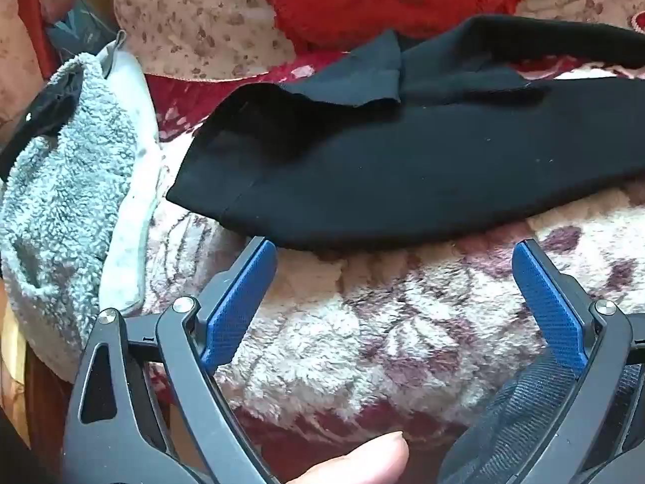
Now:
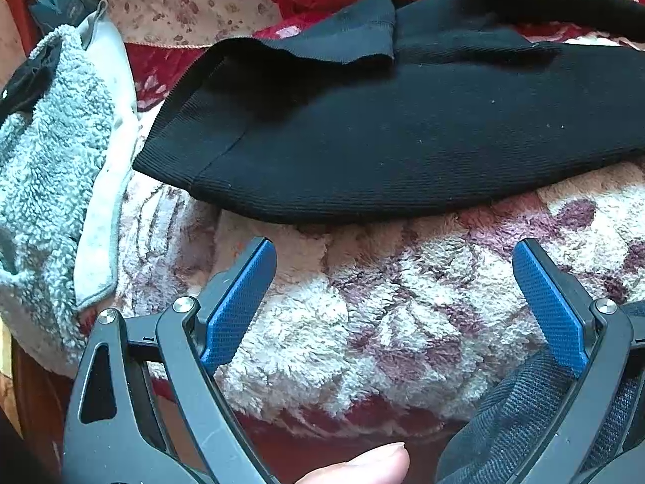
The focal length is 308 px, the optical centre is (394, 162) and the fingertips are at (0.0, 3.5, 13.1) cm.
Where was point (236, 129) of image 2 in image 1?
[259, 166]
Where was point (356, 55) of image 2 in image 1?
[366, 98]
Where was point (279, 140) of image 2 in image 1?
[298, 176]
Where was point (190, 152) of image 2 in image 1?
[218, 186]
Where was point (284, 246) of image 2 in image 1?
[303, 269]
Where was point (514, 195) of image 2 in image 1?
[505, 223]
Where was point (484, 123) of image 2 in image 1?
[479, 160]
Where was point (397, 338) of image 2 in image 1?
[402, 349]
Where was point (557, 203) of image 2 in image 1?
[545, 230]
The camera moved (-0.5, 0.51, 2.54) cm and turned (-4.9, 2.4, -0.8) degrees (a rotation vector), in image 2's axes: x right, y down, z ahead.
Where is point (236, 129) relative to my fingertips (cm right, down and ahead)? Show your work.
Same point in image 1: (259, 166)
Lens distortion: too large to triangulate
Depth by eye ≈ 19.0 cm
Right of the camera ≈ -10.8 cm
Down from the camera ≈ -2.3 cm
From the fingertips = (right, down, depth) - fingertips = (-10.8, -2.3, 19.0) - (0.0, 3.5, 13.1) = (-10.8, -5.8, 5.9) cm
Is that point where the fingertips would close? no
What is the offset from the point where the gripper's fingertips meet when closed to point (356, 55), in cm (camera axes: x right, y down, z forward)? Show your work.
Same point in image 1: (366, 98)
Lens distortion: too large to triangulate
Depth by eye ≈ 21.8 cm
Right of the camera ≈ -2.8 cm
Down from the camera ≈ -8.0 cm
From the fingertips = (right, down, depth) - fingertips = (-2.8, -8.0, 21.8) - (0.0, 3.5, 13.1) = (-2.8, -11.5, 8.7) cm
Is that point where the fingertips would close? no
